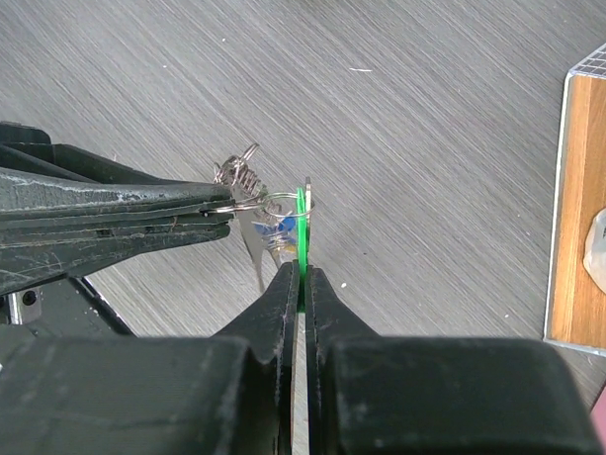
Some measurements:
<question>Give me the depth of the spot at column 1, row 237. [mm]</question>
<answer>105 millimeters</answer>
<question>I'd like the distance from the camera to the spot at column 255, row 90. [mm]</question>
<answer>431 millimeters</answer>
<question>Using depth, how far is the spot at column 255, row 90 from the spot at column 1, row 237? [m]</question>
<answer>0.362 meters</answer>
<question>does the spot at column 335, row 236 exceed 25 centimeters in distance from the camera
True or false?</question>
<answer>true</answer>
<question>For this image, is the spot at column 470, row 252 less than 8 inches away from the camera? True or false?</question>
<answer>false</answer>
